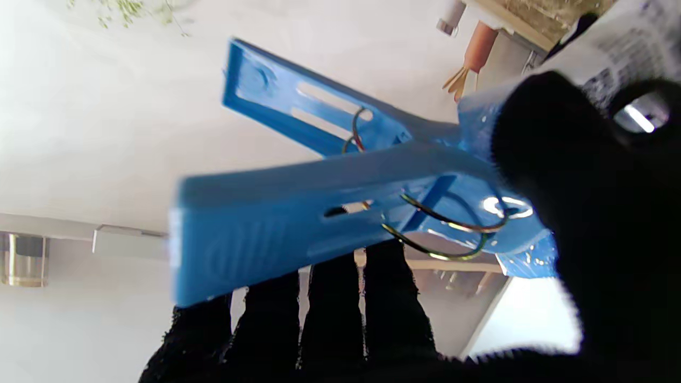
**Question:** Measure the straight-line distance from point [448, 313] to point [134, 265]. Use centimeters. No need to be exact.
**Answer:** About 91 centimeters

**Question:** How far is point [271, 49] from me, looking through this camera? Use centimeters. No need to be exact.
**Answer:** About 54 centimeters

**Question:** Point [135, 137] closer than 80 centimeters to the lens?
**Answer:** Yes

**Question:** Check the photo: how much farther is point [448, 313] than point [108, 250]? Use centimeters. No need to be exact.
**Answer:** About 42 centimeters

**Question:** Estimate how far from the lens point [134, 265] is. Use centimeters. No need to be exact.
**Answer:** About 59 centimeters

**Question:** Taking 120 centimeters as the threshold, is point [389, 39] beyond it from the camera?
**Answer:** No

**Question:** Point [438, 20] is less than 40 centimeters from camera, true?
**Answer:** No

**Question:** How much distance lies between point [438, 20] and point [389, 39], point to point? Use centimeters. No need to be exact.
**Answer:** About 12 centimeters

